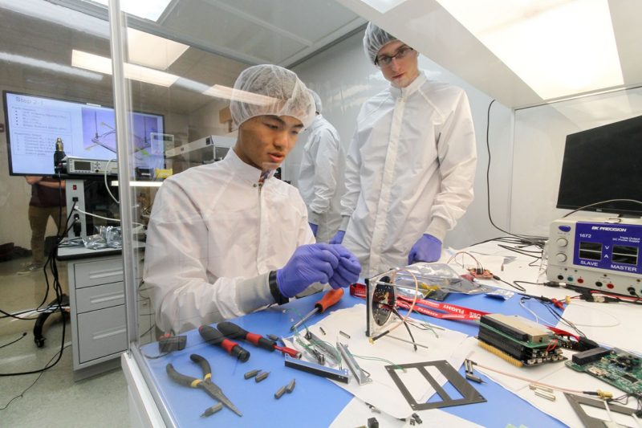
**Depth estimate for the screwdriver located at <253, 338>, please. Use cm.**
64.0 cm.

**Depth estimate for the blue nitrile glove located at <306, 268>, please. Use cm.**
76.6 cm.

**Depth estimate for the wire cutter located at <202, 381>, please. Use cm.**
54.9 cm.

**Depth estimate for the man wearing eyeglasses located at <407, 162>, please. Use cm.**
132.0 cm.

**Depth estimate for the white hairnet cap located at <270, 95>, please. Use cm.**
84.9 cm.

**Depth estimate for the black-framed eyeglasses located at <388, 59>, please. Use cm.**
128.8 cm.

